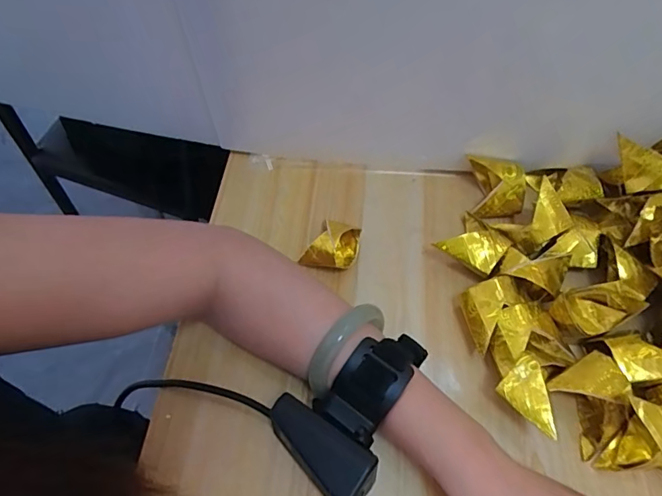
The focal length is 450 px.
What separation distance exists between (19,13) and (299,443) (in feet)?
1.175

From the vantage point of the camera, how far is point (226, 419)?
30.8cm

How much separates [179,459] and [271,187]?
22.8cm

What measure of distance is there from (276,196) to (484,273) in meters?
0.186

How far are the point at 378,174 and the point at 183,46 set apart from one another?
0.192 meters

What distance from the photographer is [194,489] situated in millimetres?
275

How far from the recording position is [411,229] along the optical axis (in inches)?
15.28

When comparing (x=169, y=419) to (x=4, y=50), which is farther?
(x=4, y=50)

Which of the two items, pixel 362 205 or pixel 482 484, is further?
pixel 362 205

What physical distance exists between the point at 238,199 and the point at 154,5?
0.540ft

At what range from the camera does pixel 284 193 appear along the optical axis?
0.405 meters

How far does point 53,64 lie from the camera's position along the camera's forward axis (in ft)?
1.247

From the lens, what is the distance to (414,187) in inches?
16.13

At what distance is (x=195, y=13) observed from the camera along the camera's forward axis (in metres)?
0.281

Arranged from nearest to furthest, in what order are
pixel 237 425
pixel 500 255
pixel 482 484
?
pixel 482 484 < pixel 237 425 < pixel 500 255

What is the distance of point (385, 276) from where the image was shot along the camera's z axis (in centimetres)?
36.3

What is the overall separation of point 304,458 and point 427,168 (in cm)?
26.6

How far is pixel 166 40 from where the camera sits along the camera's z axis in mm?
327

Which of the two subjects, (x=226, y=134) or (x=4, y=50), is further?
(x=226, y=134)

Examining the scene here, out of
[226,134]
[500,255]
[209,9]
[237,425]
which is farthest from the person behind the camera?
[226,134]

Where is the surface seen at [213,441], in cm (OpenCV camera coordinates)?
(-7.6, 12.6, 29.5)

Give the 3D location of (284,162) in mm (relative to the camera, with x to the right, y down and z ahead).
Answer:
(-42, -79, 417)

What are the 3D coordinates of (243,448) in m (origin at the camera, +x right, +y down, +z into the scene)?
(-0.057, 0.130, 0.295)
